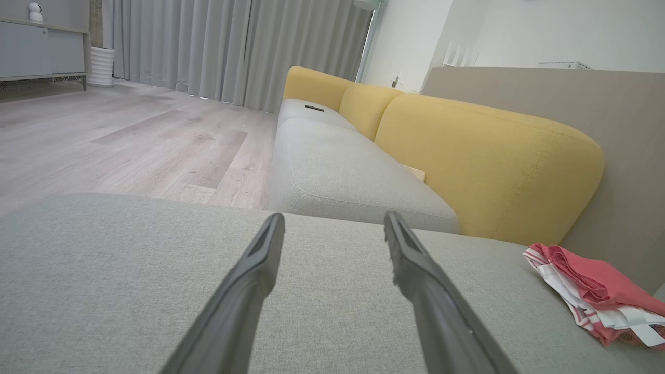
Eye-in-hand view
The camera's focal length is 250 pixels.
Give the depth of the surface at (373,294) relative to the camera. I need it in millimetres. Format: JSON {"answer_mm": 306}
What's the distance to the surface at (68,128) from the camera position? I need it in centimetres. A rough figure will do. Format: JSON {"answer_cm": 140}
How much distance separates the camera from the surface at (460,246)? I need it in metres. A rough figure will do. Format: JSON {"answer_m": 0.50}
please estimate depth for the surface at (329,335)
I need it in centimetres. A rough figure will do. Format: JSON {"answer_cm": 24}
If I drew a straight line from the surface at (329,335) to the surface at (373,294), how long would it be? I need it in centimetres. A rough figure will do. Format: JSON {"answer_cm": 8}
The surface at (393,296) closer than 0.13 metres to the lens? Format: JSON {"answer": false}
